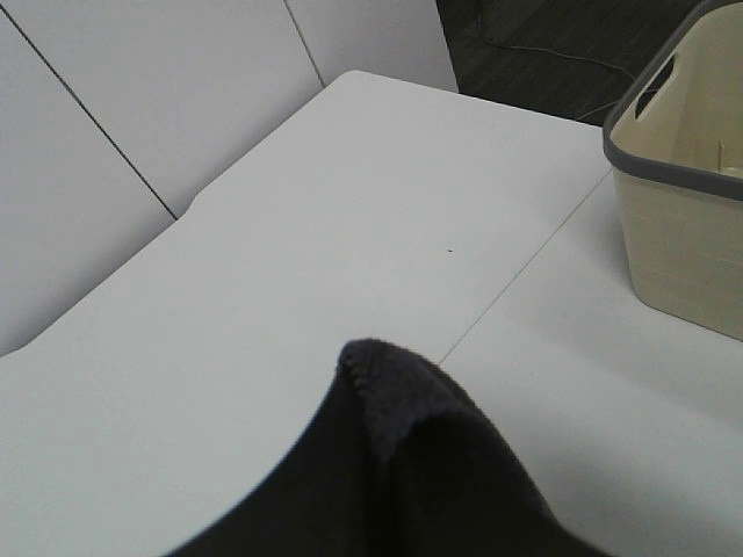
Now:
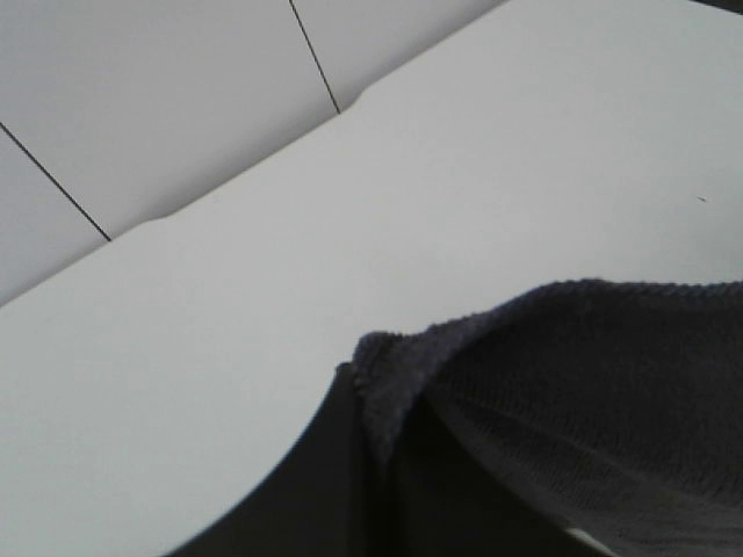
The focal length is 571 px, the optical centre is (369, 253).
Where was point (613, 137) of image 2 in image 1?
[389, 210]
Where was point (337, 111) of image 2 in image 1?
[174, 218]
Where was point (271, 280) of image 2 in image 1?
[127, 388]
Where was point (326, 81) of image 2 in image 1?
[157, 195]
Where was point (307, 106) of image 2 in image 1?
[144, 219]
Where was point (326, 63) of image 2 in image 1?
[154, 180]
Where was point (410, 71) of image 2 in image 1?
[231, 173]
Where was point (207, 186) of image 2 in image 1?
[60, 310]
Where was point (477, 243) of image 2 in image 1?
[296, 318]
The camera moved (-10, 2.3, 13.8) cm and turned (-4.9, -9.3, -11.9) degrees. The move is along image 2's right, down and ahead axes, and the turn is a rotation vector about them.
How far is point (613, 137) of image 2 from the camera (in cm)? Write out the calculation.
In image 1: (389, 210)
Lens distortion: small
With the camera's turn undone = (389, 210) rotated by (4.9, 9.3, 11.9) degrees = (497, 174)
Disparity in x = 497 − 613 = -116 px
Pixels from centre = 497 − 369 = 128 px
Depth = (focal length × move right − pixels from centre × move ahead) / disparity = (571 × (-10) − 128 × 13.8) / (-116) = (-5710 − 1766.4) / (-116) = -7476.4 / (-116) = 64.5 cm
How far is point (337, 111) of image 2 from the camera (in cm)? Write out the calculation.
In image 1: (174, 218)
Lens distortion: small
With the camera's turn undone = (174, 218) rotated by (4.9, 9.3, 11.9) degrees = (287, 142)
Disparity in x = 287 − 337 = -50 px
Pixels from centre = 287 − 369 = -82 px
Depth = (focal length × move right − pixels from centre × move ahead) / disparity = (571 × (-10) − (-82) × 13.8) / (-50) = (-5710 − (-1131.6)) / (-50) = -4578.4 / (-50) = 91.6 cm
